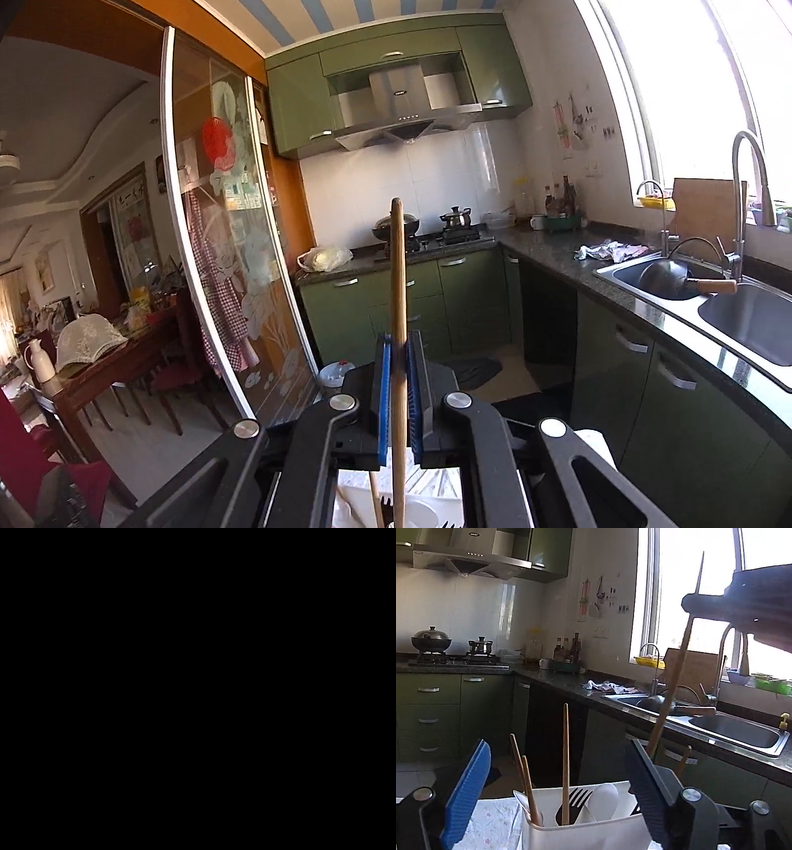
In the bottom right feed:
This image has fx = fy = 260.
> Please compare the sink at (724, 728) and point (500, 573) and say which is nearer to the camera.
sink at (724, 728)
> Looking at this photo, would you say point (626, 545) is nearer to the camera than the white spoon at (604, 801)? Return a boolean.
False
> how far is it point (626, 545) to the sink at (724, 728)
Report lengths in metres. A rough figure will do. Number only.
1.43
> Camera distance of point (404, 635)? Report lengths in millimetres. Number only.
1654
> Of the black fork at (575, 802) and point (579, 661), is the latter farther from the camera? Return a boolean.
True
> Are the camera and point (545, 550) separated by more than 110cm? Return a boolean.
True
